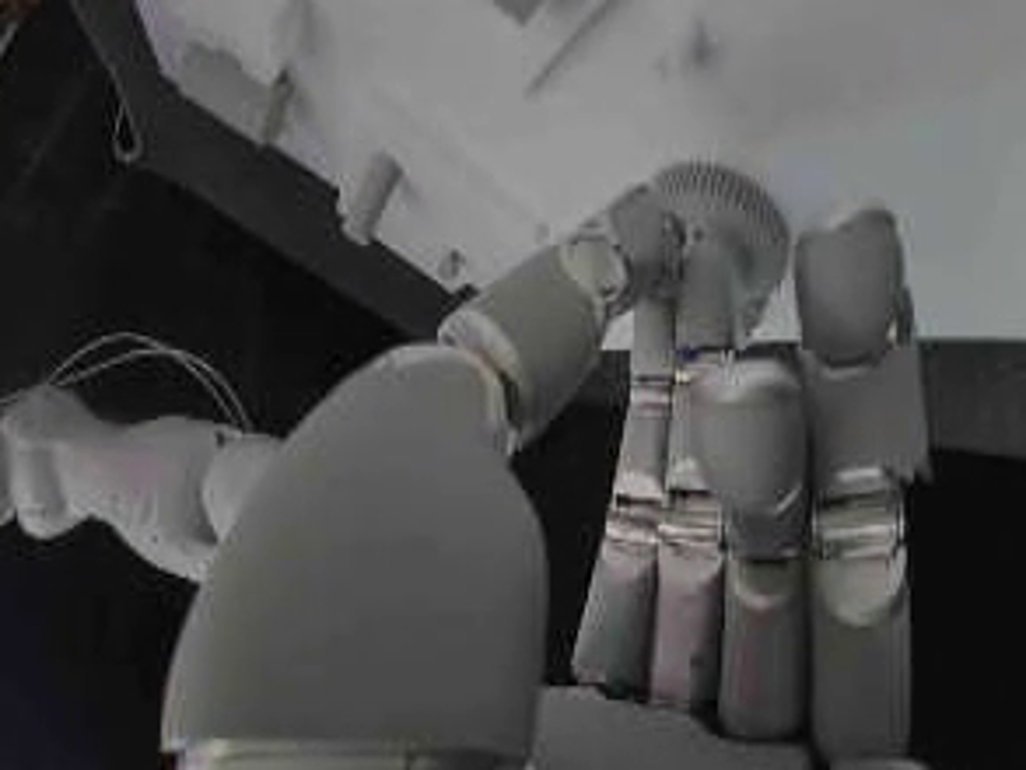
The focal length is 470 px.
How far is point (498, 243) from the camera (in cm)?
25.2
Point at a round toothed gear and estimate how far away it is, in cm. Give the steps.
Pixel: (716, 201)
Edges: (688, 161), (776, 287)
Apparent span = √((776 − 688)² + (287 − 161)²) = 154 px
Real span ≈ 5.3 cm
Distance = focal length × real span ÷ apparent span = 470 × 5.3 ÷ 154 = 16.2 cm
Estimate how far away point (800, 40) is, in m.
0.096
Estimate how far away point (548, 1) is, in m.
0.113
